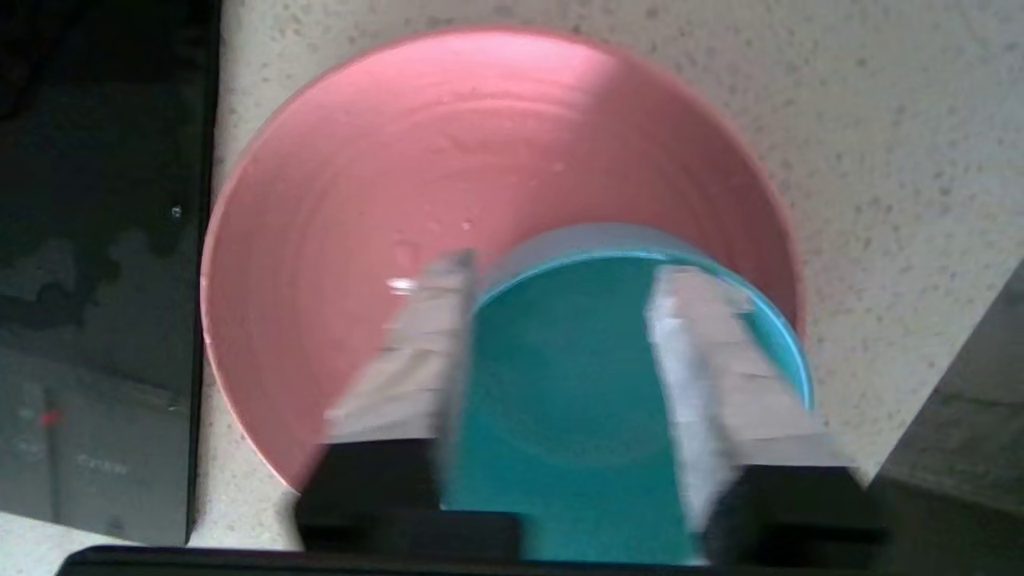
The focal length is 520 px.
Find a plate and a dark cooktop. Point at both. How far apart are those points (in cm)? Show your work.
Plate: at (400, 161), depth ≈ 17.0 cm
Dark cooktop: at (97, 281), depth ≈ 19.7 cm
Gap across the image ≈ 12.9 cm
Depth gap = 19.7 − 17.0 = 2.7 cm
Straight-line distance = √(gap across the image² + depth gap²) = √(12.9² + 2.7²) = 13.2 cm
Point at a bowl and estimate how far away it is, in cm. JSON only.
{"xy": [560, 384], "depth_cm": 19.9}
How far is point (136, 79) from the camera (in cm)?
16.9
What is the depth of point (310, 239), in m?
0.177
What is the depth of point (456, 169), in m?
0.174
